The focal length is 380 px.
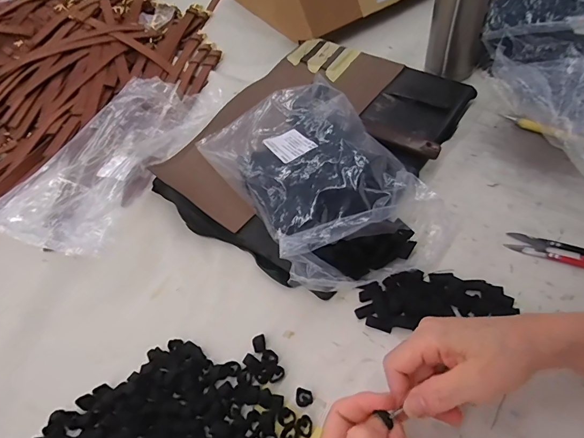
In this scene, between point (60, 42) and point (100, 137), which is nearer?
point (100, 137)

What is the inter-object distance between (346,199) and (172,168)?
0.763ft

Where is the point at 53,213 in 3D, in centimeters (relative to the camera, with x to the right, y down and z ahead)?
(-29.1, -0.7, 47.3)

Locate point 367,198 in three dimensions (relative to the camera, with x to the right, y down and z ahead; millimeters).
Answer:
(69, -19, 340)

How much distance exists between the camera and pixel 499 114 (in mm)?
486

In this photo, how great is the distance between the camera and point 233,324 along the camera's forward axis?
1.223 ft

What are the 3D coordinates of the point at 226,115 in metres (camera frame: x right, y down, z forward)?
(-0.092, -0.148, 0.532)

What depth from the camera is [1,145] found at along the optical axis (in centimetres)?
57.6

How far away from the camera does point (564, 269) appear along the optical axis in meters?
0.351

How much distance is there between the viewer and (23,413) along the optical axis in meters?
0.359

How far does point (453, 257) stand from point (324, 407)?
0.624ft

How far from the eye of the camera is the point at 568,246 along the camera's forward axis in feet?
1.186

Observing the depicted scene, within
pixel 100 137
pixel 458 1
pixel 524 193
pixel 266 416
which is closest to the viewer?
pixel 266 416

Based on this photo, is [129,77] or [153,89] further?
[129,77]

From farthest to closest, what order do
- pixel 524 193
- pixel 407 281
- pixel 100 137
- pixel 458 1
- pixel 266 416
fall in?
pixel 100 137 → pixel 458 1 → pixel 524 193 → pixel 407 281 → pixel 266 416

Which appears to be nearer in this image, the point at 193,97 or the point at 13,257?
the point at 13,257

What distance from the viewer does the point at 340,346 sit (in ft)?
1.146

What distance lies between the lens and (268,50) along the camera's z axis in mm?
655

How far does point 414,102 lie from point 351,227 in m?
0.259

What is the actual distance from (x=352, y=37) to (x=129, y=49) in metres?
0.377

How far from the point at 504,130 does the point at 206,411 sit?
465mm

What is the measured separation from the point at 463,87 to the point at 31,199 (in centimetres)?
56.8

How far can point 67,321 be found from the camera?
1.328 feet
